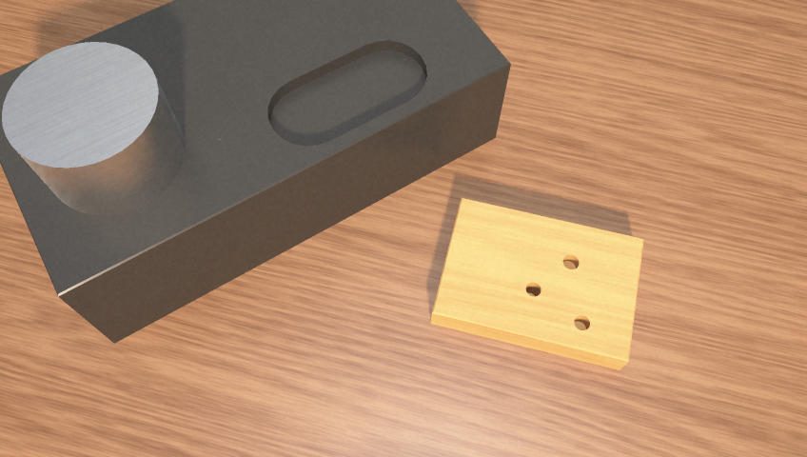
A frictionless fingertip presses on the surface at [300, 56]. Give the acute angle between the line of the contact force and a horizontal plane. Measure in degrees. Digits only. 90
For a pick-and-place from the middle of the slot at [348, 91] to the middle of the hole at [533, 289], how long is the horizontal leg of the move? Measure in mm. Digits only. 88
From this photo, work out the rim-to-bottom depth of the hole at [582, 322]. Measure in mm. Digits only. 6
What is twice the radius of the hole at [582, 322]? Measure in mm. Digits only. 5
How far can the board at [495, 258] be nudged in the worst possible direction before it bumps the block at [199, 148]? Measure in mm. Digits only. 20
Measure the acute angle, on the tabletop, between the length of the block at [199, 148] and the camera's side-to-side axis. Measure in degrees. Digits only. 32
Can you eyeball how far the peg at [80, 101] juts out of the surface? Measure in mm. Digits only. 29
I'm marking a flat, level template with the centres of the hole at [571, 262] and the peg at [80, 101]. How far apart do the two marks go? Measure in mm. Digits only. 156
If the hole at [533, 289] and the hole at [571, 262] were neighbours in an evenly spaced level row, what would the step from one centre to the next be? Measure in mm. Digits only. 18
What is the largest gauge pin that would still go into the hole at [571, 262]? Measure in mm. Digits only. 6
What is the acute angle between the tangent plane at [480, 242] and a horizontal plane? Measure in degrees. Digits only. 0
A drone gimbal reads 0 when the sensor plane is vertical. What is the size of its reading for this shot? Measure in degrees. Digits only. 64
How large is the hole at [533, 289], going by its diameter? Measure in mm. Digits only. 5
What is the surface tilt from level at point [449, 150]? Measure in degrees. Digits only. 90
